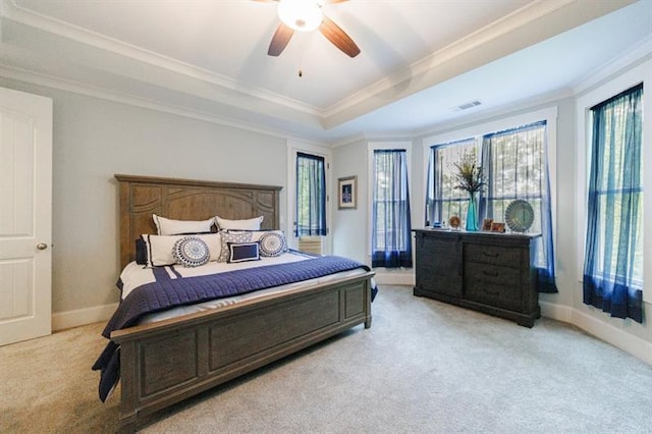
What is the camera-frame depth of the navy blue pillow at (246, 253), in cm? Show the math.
Edge pixels: (229, 253), (259, 252)
True size parallel to the image plane: about 32.6 cm
Size in pixels = sqrt((259 - 229)^2 + (253 - 252)^2) = 30 px
Focal length: about 270 px
Depth = focal length * true size / size in pixels = 270 * 32.6 / 30 = 293.4 cm
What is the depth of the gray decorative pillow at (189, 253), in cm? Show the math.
Edge pixels: (172, 251), (210, 251)
True size parallel to the image plane: about 36.9 cm
Size in pixels = 210 - 172 = 38 px
Depth = focal length * true size / size in pixels = 270 * 36.9 / 38 = 262.2 cm
